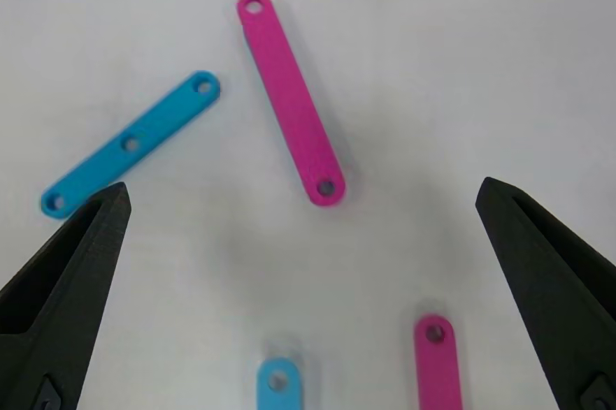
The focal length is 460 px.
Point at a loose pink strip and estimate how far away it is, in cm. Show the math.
Position in the image: (290, 98)
Edge pixels: (272, 106), (309, 91)
Apparent size = √((309 − 272)² + (106 − 91)²) = 40 px
Real size ≈ 2.1 cm
Distance from the camera = focal length × real size / apparent size = 460 × 2.1 / 40 = 24.1 cm
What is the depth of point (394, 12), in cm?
25.7
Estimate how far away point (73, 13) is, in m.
0.277
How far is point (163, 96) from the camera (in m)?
0.258
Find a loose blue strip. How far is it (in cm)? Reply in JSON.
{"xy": [129, 144], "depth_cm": 25.0}
